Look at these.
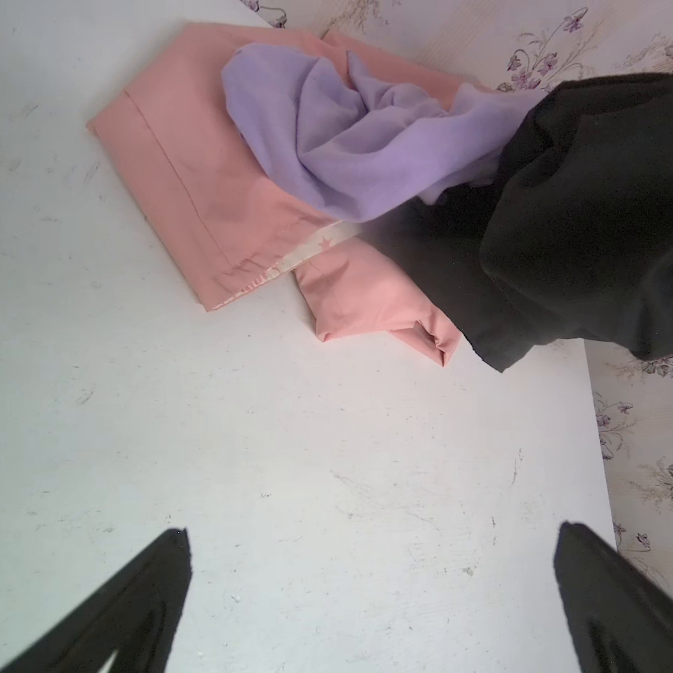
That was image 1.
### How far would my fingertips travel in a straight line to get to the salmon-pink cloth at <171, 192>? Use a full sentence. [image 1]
The straight-line distance between the gripper tips and the salmon-pink cloth at <171, 192> is 24.6 centimetres.

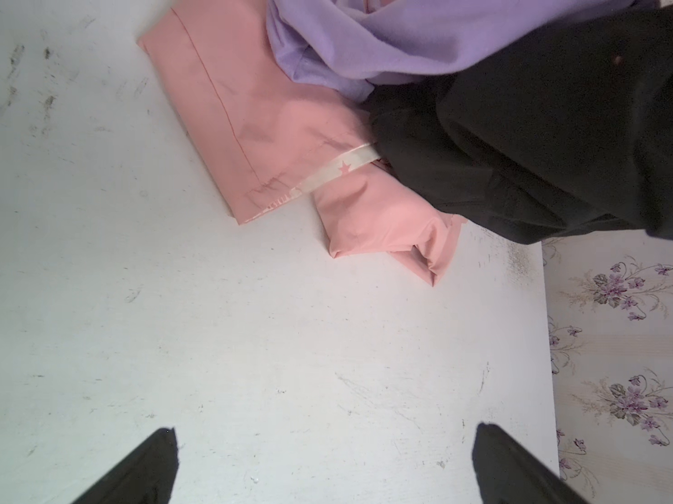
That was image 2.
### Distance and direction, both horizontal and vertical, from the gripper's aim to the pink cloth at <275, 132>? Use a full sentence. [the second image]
Lining up the fingers on the pink cloth at <275, 132> means moving them 3.6 centimetres left and 7.0 centimetres up.

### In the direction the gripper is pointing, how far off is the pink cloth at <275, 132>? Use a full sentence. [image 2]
The pink cloth at <275, 132> lies ahead of the gripper tips, along the gripper axis, by 18.5 centimetres.

